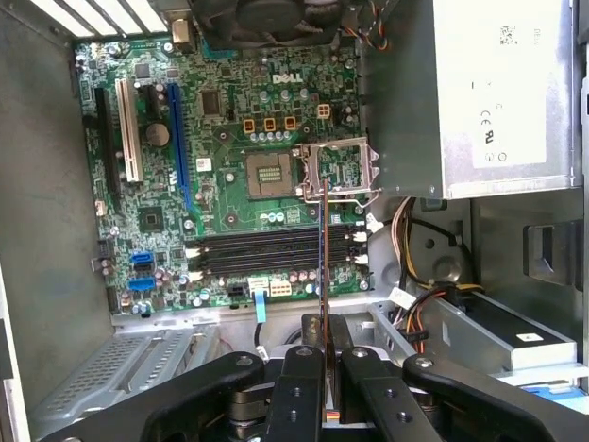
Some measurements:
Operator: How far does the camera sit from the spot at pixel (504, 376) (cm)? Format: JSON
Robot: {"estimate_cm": 21.4}
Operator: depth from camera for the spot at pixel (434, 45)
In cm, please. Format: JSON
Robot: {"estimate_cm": 20.0}
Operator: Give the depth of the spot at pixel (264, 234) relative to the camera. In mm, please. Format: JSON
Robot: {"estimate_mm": 340}
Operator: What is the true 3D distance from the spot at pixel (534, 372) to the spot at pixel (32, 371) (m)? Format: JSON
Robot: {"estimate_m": 0.313}
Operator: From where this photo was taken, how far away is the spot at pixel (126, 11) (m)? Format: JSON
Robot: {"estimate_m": 0.282}
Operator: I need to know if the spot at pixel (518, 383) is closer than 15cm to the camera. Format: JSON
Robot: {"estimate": false}
